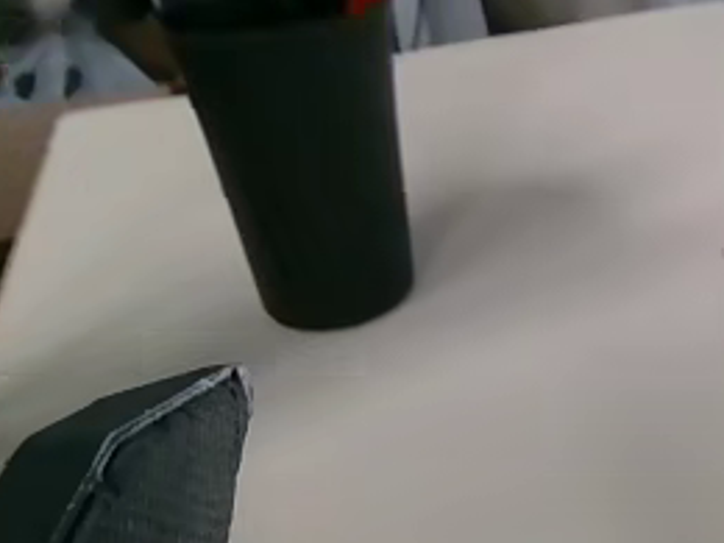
The spot at (329, 335) is it farther from camera than the spot at (96, 433)? (Y/N)
Y

The spot at (441, 313) is it farther from camera than the spot at (48, 296)? (Y/N)
N

The spot at (34, 285) is it farther from camera than the spot at (302, 371)? (Y/N)
Y

